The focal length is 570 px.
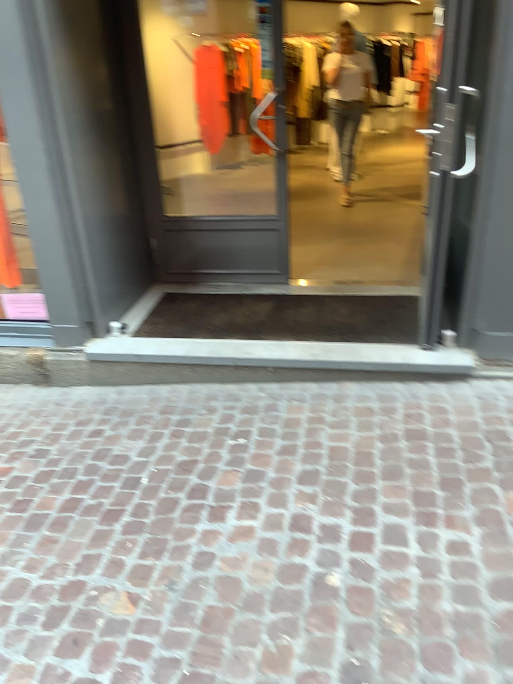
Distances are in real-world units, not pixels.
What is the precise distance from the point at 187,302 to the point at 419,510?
6.78ft

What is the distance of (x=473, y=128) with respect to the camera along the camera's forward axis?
2.52 metres

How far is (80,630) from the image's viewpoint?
179 centimetres

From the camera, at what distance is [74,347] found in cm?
319

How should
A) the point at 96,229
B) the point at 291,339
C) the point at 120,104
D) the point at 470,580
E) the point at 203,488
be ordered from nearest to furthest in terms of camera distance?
1. the point at 470,580
2. the point at 203,488
3. the point at 291,339
4. the point at 96,229
5. the point at 120,104

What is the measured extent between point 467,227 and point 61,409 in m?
2.24

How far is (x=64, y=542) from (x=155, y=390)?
1050mm

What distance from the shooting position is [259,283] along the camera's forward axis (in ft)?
12.6

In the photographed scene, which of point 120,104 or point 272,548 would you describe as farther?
point 120,104

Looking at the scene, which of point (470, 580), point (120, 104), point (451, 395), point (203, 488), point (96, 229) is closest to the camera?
point (470, 580)

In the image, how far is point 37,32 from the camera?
8.56 ft

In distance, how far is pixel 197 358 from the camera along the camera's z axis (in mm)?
3031

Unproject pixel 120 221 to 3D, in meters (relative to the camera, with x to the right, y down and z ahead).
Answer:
(-0.86, -0.72, 3.61)

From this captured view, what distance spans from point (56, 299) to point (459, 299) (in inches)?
83.5

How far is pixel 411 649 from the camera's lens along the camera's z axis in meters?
1.61

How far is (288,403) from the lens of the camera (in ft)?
9.21

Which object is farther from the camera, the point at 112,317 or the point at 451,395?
the point at 112,317

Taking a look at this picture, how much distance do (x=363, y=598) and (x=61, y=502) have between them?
4.22 feet

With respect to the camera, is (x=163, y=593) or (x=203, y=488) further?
(x=203, y=488)

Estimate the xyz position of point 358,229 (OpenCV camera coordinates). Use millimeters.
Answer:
(874, -892, 4812)

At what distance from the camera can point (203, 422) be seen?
2758 mm

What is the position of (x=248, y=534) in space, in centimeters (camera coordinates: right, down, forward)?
(-3, 73, 206)

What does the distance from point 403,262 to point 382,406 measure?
1.71 meters
